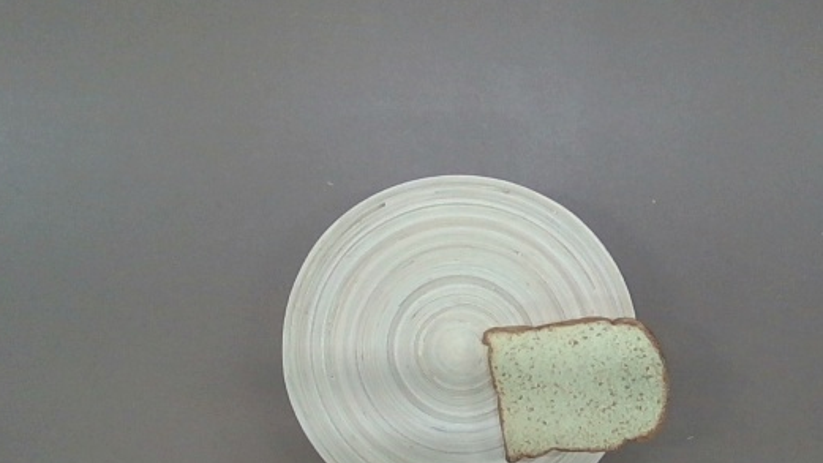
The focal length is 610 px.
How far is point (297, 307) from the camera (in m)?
0.523
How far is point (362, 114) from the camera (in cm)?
52.6
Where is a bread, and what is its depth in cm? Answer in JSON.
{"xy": [580, 384], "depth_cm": 50.3}
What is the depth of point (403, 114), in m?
0.524
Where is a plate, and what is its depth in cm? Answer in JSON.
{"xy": [439, 259], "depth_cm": 52.9}
